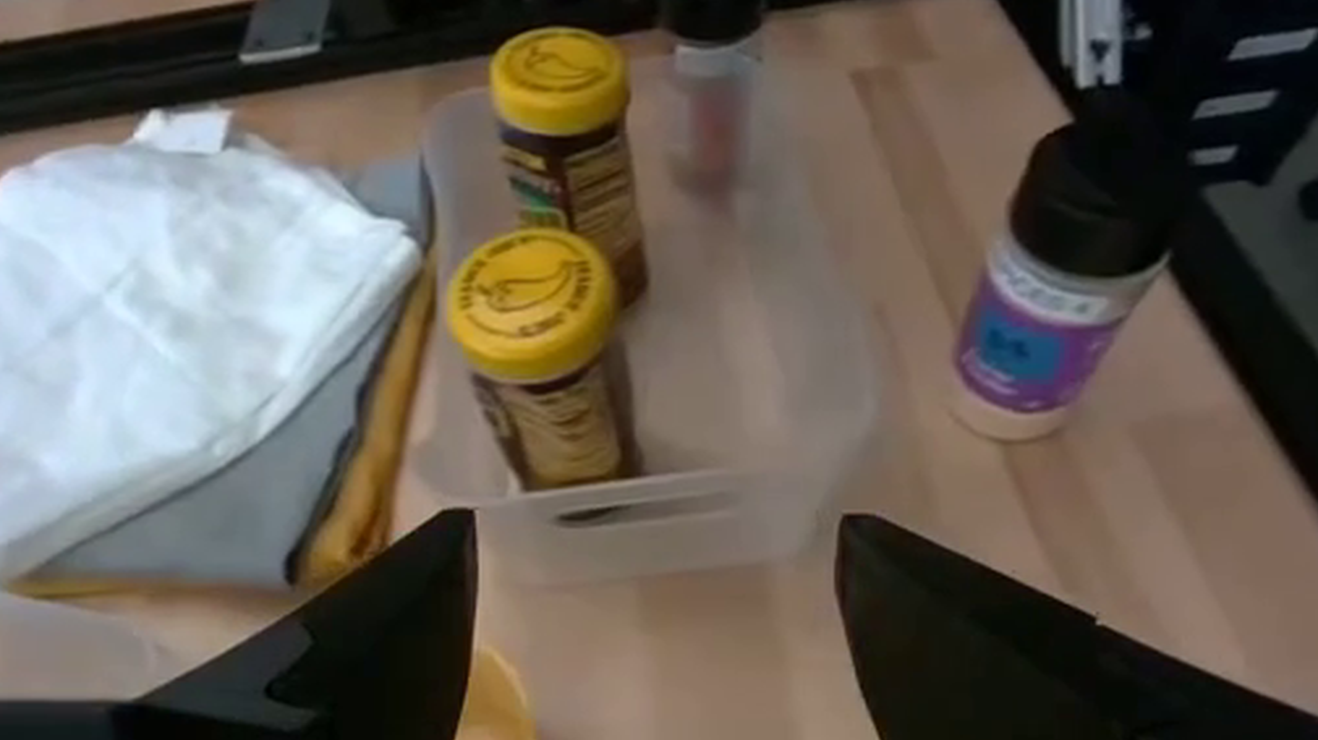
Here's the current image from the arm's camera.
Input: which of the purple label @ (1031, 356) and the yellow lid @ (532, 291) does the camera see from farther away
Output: The purple label
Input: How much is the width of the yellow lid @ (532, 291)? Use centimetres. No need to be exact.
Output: 5 cm
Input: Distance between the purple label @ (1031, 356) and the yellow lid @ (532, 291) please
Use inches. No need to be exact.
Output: 7 in
